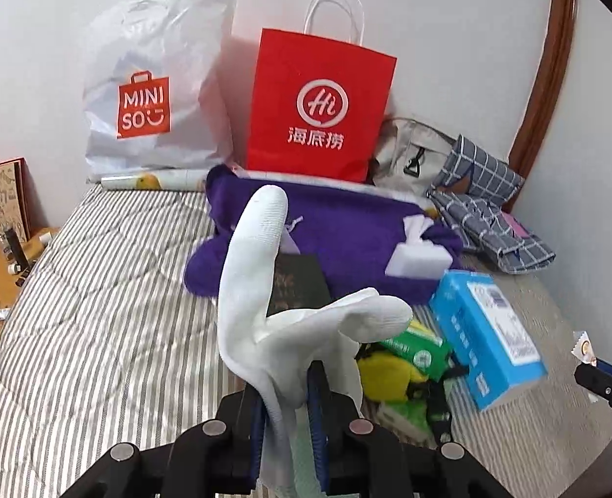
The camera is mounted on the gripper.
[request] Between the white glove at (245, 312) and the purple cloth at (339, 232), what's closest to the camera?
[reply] The white glove
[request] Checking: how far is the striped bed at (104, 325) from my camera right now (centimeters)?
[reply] Approx. 23.5cm
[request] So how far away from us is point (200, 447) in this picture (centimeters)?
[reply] Approx. 5.9cm
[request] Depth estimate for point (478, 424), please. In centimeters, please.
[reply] Approx. 23.2cm
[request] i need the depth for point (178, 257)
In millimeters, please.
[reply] Approx. 332mm
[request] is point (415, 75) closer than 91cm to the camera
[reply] Yes
